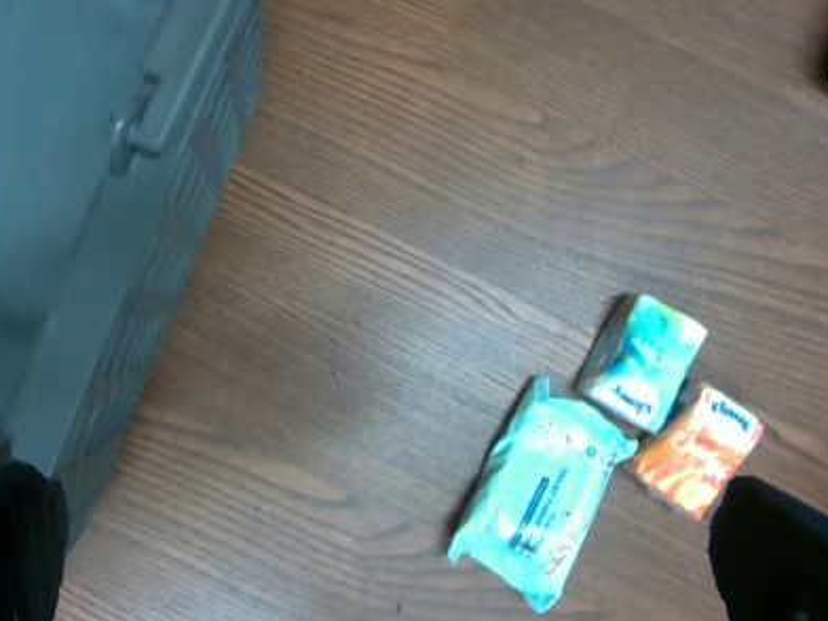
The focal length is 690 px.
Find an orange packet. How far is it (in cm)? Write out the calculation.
Pixel: (691, 455)
Edge pixels: (661, 497), (731, 401)
Apparent size = √((731 - 661)² + (497 - 401)²) = 119 px
Physical size ≈ 7.4 cm
Depth = focal length · physical size / apparent size = 690 · 7.4 / 119 = 42.9 cm
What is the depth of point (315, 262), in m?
0.448
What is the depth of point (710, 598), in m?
0.447
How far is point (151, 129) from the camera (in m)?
0.181
